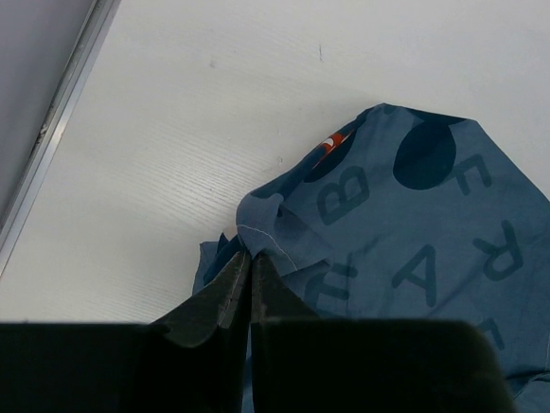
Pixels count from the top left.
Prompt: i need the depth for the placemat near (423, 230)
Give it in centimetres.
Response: 37.4 centimetres

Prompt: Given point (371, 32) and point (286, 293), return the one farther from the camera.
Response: Point (371, 32)

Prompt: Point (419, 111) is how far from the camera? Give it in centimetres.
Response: 36.9 centimetres

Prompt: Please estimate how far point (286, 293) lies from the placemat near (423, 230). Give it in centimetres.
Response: 31.2 centimetres

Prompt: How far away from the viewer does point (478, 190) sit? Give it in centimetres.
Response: 38.3 centimetres

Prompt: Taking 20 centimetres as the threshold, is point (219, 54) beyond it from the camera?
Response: Yes

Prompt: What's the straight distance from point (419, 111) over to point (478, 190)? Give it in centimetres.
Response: 10.3 centimetres

